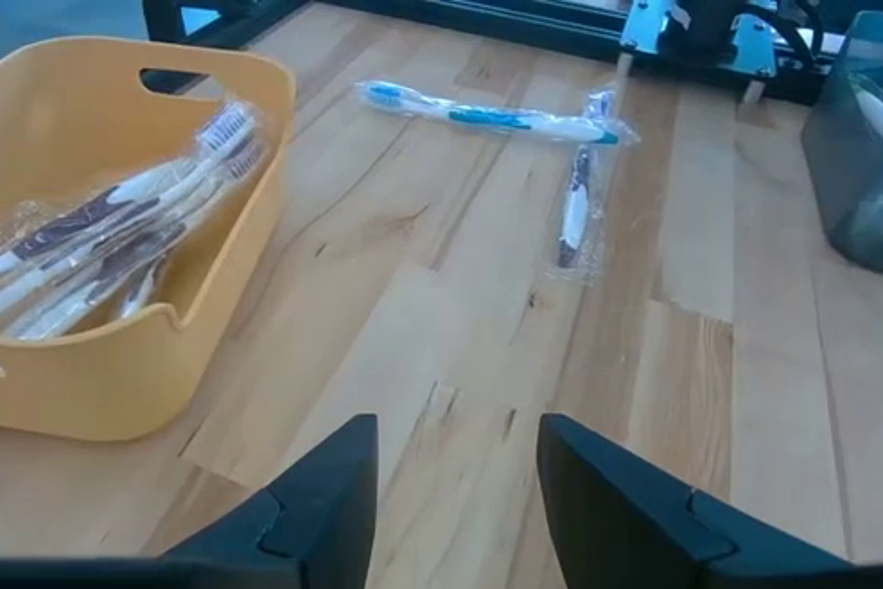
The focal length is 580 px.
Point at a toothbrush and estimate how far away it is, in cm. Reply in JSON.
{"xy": [384, 96], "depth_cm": 43.7}
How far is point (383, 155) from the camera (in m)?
0.393
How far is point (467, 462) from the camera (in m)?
0.242
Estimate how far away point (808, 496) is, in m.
0.239
